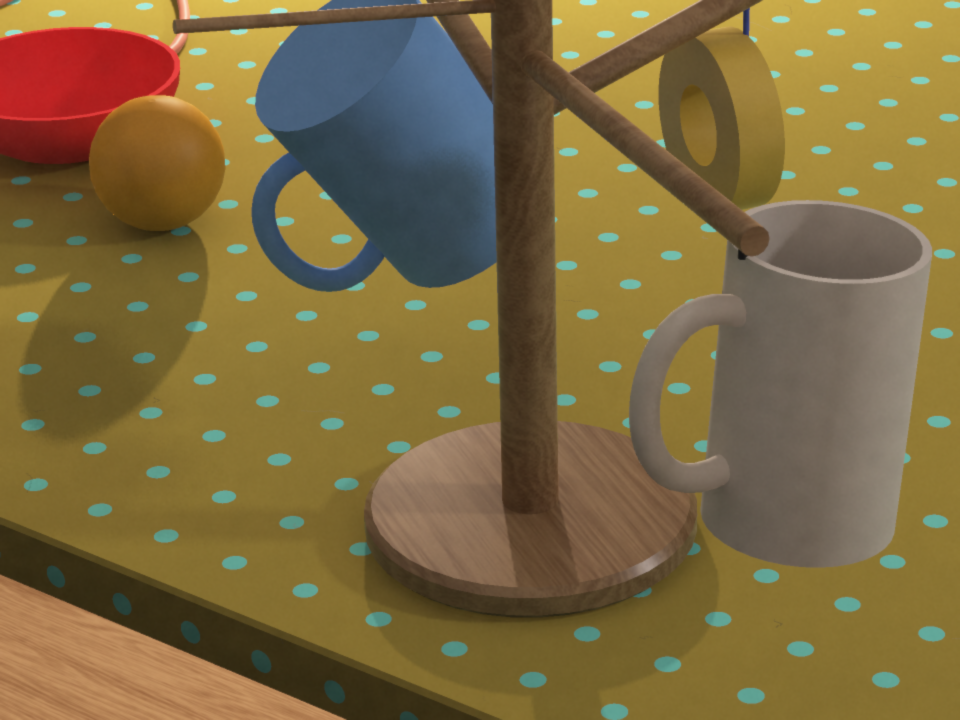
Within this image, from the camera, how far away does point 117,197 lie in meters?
1.36

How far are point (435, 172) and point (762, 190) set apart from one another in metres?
0.14

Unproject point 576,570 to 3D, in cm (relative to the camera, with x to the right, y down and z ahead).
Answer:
(3.7, 8.1, 108.6)

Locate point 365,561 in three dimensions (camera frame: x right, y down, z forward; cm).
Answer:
(-4.6, 8.1, 112.1)

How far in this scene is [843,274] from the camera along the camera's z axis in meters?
0.94

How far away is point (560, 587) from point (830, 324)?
23.1cm

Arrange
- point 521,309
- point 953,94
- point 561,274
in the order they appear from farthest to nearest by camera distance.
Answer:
point 953,94 > point 561,274 > point 521,309

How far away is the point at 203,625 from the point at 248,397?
16.3cm

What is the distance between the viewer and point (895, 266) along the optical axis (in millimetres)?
929

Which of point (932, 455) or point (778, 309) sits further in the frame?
point (932, 455)

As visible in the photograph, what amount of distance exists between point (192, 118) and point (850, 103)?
36.9 cm

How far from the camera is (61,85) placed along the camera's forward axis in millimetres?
1521

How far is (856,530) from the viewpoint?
36.29 inches

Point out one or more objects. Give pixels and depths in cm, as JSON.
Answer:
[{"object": "mug", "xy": [800, 385], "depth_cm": 89.5}]

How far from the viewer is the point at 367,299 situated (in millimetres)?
1320

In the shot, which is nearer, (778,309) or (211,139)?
(778,309)

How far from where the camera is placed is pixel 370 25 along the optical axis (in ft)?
3.75

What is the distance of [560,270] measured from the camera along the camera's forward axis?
1.34 metres
